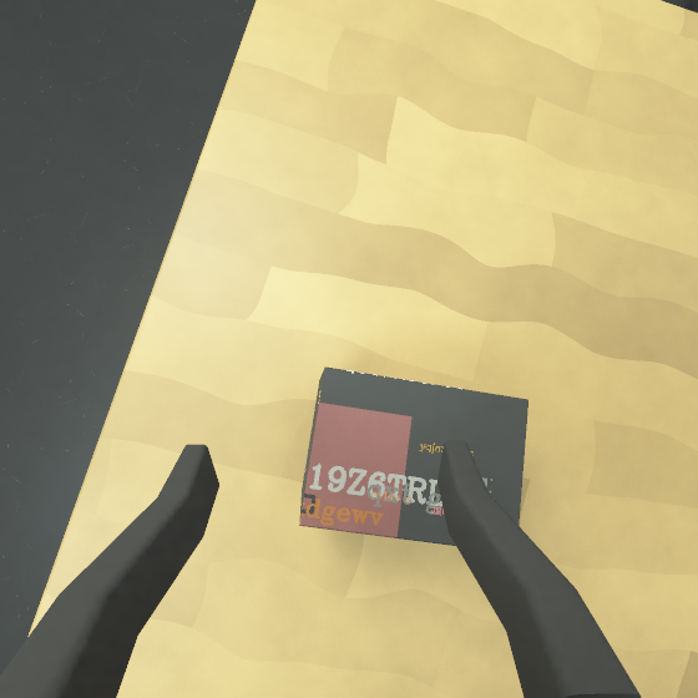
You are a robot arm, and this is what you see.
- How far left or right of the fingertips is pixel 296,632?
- left by 1.0 inches
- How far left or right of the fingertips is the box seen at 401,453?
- right by 1.3 inches
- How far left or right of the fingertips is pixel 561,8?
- right by 7.4 inches
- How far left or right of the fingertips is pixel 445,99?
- right by 3.3 inches
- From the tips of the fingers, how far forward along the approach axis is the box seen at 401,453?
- around 1.2 inches
